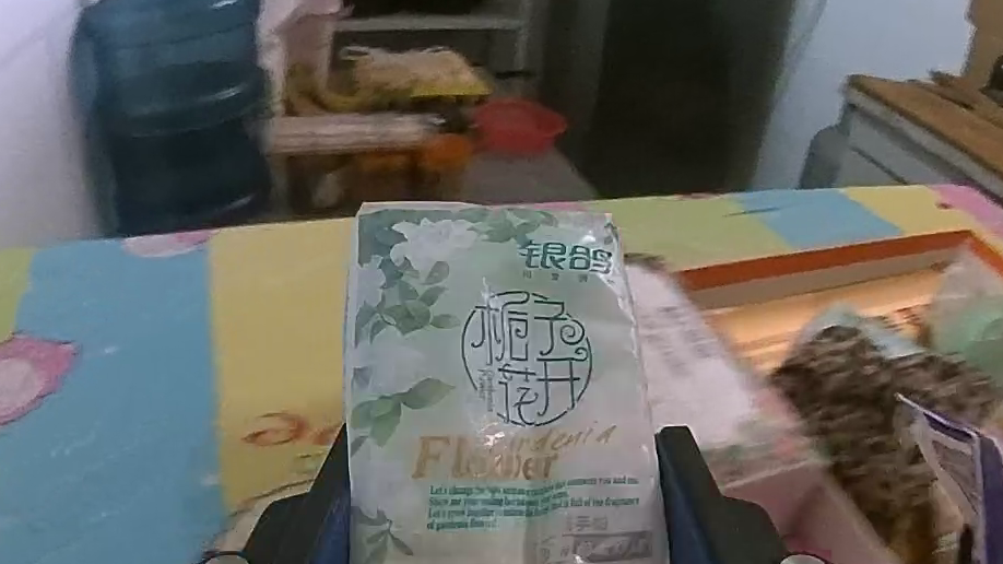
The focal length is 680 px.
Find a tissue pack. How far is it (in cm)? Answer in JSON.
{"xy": [502, 404], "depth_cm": 10.8}
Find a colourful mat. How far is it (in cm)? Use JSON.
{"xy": [96, 392], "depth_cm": 27.8}
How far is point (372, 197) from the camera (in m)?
1.03
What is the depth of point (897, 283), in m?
0.42
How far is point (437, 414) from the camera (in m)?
0.10
